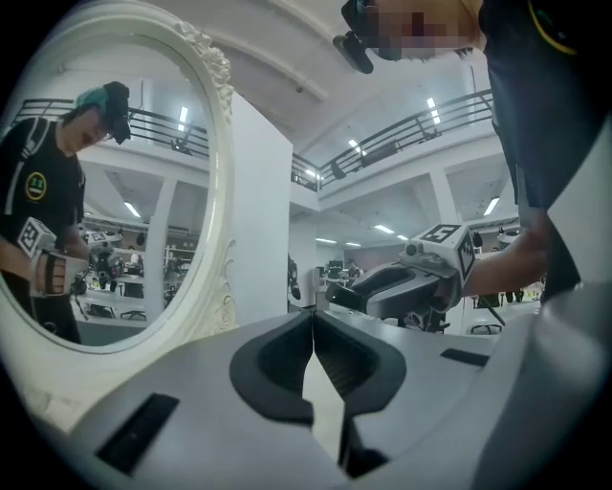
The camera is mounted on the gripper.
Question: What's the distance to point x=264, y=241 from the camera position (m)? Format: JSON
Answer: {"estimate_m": 0.75}

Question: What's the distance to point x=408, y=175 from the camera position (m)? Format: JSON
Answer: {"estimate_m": 2.01}

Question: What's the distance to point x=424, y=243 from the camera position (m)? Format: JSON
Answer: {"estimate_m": 0.18}

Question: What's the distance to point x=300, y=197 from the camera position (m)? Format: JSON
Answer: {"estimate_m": 3.30}

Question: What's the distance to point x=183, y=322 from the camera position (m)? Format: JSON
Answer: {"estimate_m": 0.21}

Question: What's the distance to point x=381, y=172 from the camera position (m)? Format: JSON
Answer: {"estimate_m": 2.44}

